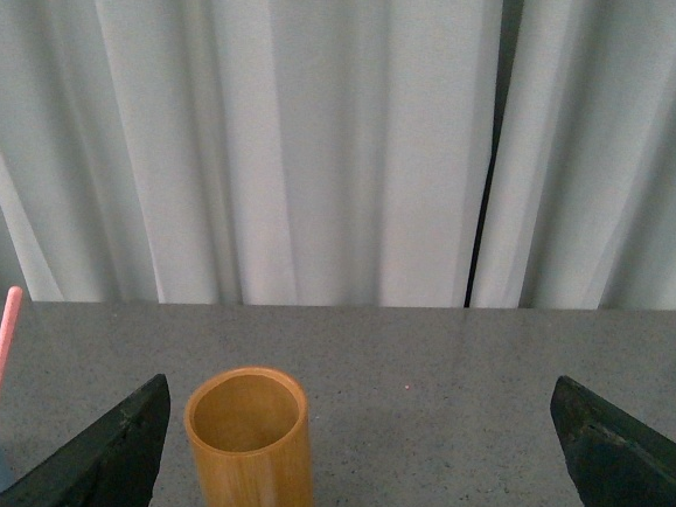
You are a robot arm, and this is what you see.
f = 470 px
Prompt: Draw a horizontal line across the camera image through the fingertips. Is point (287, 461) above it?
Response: no

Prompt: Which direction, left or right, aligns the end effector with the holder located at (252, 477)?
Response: left

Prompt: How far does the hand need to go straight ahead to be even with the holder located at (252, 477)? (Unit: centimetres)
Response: 10.9 cm

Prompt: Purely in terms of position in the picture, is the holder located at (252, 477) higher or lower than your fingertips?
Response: lower

